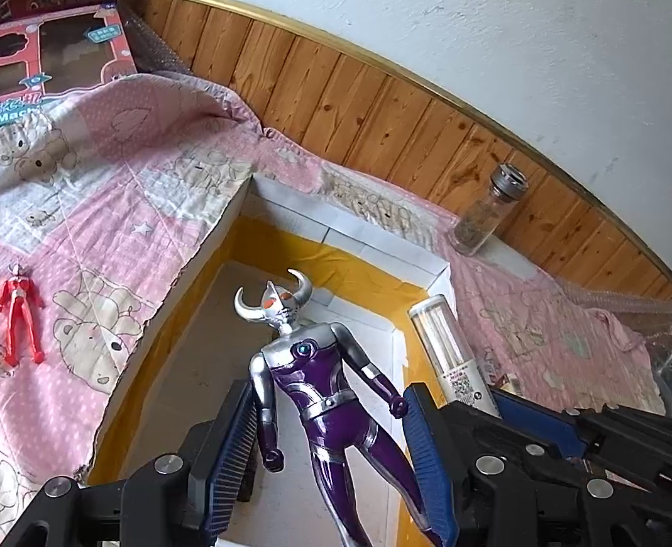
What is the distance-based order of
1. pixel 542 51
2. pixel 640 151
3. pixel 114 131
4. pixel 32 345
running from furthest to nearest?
1. pixel 640 151
2. pixel 542 51
3. pixel 114 131
4. pixel 32 345

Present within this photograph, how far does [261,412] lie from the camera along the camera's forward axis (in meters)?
0.11

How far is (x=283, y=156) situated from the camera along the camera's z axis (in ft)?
2.23

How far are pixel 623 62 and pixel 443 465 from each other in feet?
2.69

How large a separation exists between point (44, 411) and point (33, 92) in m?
0.45

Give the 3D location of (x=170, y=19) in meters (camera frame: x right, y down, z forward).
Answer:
(-0.326, -0.513, 0.601)

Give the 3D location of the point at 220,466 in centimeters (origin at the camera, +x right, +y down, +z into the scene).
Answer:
(-2.6, 4.3, 7.6)

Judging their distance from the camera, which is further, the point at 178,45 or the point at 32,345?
the point at 178,45

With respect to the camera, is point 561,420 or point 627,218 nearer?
point 561,420

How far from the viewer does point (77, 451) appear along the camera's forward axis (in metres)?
0.22

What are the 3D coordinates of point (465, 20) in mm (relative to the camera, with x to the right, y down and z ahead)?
(228, -446, 546)

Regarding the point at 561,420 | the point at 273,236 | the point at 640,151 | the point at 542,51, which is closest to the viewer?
the point at 561,420

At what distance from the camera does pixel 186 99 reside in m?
0.57

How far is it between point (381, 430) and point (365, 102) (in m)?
0.67

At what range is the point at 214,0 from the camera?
0.58m

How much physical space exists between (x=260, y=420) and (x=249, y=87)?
716mm

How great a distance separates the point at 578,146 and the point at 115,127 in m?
0.82

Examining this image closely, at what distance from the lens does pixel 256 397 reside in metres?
0.11

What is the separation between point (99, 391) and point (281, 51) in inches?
24.97

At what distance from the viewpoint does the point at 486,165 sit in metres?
0.70

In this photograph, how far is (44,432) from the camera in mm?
211

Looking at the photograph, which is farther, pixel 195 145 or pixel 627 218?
pixel 627 218

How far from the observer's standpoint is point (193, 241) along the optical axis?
1.419ft
